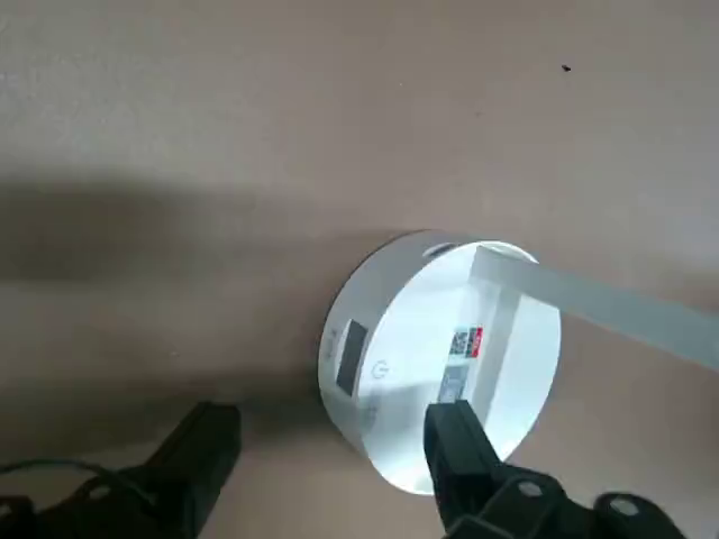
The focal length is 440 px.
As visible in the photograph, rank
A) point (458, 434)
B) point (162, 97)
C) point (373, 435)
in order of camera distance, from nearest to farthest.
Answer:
point (458, 434), point (162, 97), point (373, 435)

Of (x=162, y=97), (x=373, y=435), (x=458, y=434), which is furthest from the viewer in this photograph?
(x=373, y=435)

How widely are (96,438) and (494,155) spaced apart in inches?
8.38

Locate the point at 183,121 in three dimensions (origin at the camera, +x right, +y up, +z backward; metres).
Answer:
(-0.062, 0.052, -0.149)

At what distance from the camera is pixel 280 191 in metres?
0.170

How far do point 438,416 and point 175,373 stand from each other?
3.93 inches

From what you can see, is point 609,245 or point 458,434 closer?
point 458,434

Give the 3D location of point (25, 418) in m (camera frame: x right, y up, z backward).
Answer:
(-0.112, -0.048, -0.143)

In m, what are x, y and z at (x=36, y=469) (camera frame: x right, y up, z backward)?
(-0.111, -0.067, -0.147)

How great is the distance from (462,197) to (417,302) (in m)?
0.073

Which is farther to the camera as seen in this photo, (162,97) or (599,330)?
(599,330)

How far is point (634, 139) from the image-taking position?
277 mm

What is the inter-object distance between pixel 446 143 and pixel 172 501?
0.177 metres

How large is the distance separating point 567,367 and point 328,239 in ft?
0.654

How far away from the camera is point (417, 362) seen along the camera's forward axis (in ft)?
0.575

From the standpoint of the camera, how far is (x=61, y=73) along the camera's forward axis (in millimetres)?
130

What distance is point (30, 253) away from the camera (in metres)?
0.135

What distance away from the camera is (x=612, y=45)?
0.249 meters

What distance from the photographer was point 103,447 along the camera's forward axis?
0.513 ft

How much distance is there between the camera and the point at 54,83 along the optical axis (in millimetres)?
130

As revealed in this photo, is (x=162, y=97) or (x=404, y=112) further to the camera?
(x=404, y=112)

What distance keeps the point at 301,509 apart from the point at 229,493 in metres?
0.039

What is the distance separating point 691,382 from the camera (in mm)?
388
